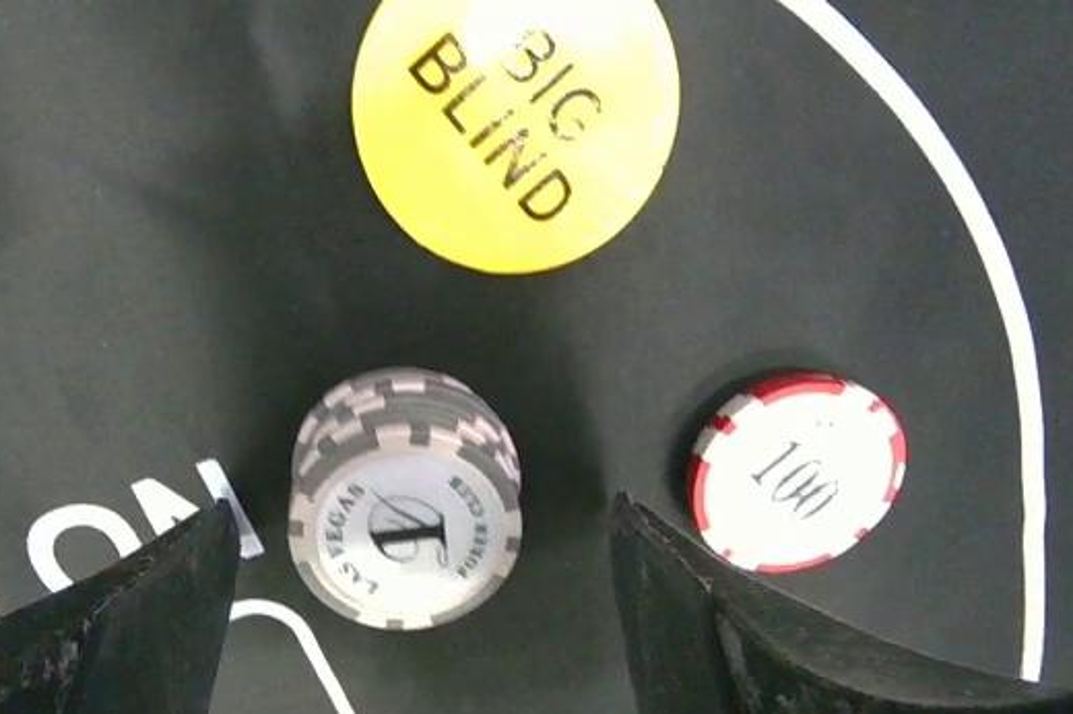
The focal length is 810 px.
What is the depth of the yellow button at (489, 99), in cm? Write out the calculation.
Physical size ≈ 5.1 cm
Edge pixels: (351, 99), (679, 99)
Apparent size = 679 - 351 = 328 px
Depth = focal length × physical size / apparent size = 810 × 5.1 / 328 = 12.6 cm
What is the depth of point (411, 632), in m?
0.168
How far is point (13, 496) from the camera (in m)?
0.147
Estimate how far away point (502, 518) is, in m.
0.139
